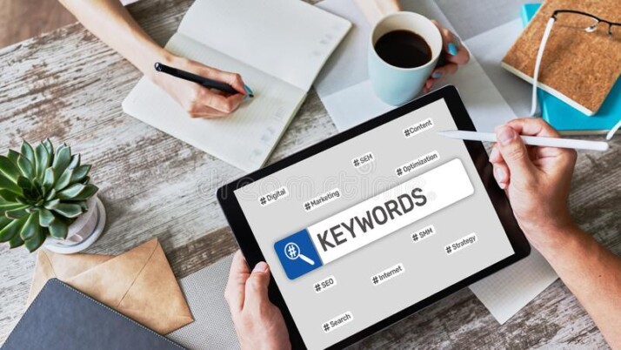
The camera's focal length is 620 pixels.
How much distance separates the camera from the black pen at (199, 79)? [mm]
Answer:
around 647mm
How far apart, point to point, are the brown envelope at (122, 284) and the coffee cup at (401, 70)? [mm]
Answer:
around 361mm
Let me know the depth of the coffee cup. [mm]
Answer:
around 616mm
